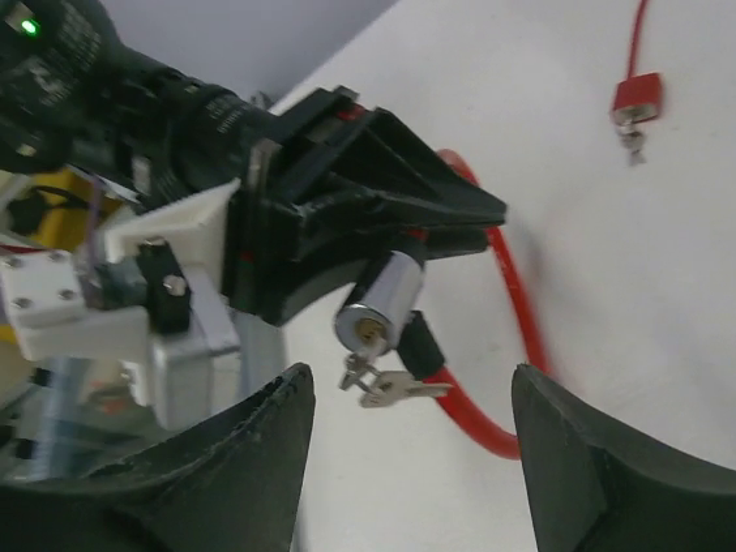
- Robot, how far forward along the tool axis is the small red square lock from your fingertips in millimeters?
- 293 millimetres.
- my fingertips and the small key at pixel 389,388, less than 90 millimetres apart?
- Yes.
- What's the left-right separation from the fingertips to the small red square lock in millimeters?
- Right by 168 millimetres.
